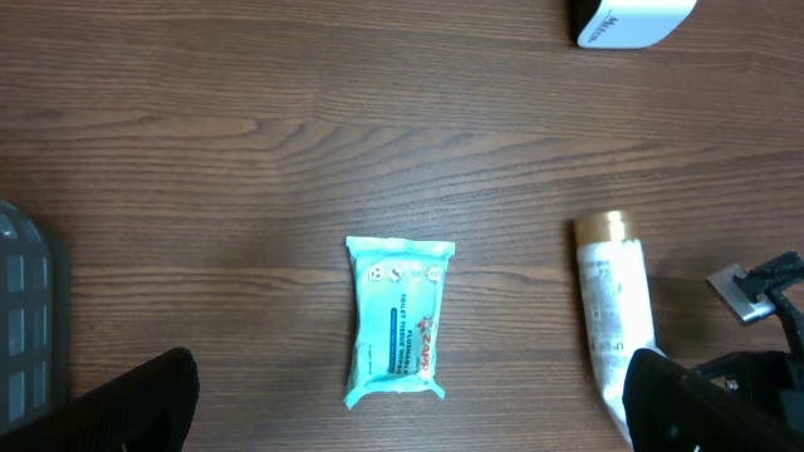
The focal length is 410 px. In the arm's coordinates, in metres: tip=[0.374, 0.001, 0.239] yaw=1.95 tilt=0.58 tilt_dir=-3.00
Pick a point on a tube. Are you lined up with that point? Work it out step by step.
Tube: at (612, 276)
Where the gripper would land: (358, 302)
Offset right in the image ≈ 0.200 m
Offset up in the image ≈ 0.021 m
Image right, in the arm's axes = (cos(yaw), sin(yaw)) = (cos(1.95), sin(1.95)) = (-0.370, 0.929)
Image up, in the arm's axes = (-sin(yaw), cos(yaw)) = (-0.929, -0.370)
Move = offset right × image right + offset up × image up = 0.200 × (-0.370, 0.929) + 0.021 × (-0.929, -0.370) = (-0.094, 0.178) m
New position = tip + move = (0.374, 0.001) + (-0.094, 0.178) = (0.280, 0.179) m
Length of the move = √((-0.094)² + 0.178²) = 0.201 m
Lined up (within 0.02 m)? 0.201 ≥ 0.02, so no
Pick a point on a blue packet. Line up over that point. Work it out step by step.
Blue packet: at (397, 264)
Where the gripper would land: (358, 302)
Offset right in the image ≈ 0.030 m
Offset up in the image ≈ 0.030 m
Image right, in the arm's axes = (cos(yaw), sin(yaw)) = (cos(1.95), sin(1.95)) = (-0.370, 0.929)
Image up, in the arm's axes = (-sin(yaw), cos(yaw)) = (-0.929, -0.370)
Move = offset right × image right + offset up × image up = 0.030 × (-0.370, 0.929) + 0.030 × (-0.929, -0.370) = (-0.039, 0.017) m
New position = tip + move = (0.374, 0.001) + (-0.039, 0.017) = (0.335, 0.018) m
Length of the move = √((-0.039)² + 0.017²) = 0.043 m
Already lined up (within 0.02 m)? 0.043 ≥ 0.02, so no
